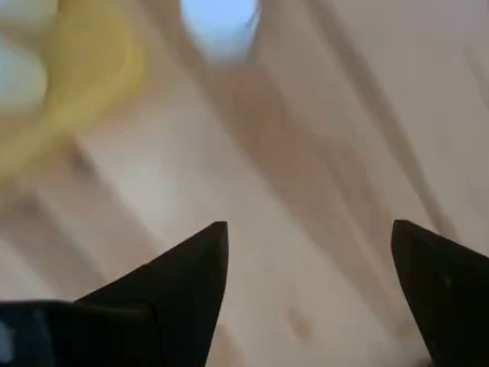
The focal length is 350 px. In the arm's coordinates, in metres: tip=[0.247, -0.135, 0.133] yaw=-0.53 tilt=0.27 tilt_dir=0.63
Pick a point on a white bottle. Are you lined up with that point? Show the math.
White bottle: at (16, 1)
Where the gripper would land: (275, 183)
Offset right in the picture ≈ -0.145 m
Offset up in the picture ≈ 0.107 m
Picture right, in the arm's axes = (cos(yaw), sin(yaw)) = (cos(-0.53), sin(-0.53)) = (0.863, -0.506)
Picture up, in the arm's axes = (-sin(yaw), cos(yaw)) = (0.506, 0.863)
Move = offset right * picture right + offset up * picture up = -0.145 * (0.863, -0.506) + 0.107 * (0.506, 0.863) = (-0.071, 0.166) m
Target = tip + move = (0.247, -0.135) + (-0.071, 0.166) = (0.176, 0.031) m
Distance to move = sqrt((-0.071)^2 + 0.166^2) = 0.181 m
Lined up (within 0.02 m)? 0.181 >= 0.02, so no
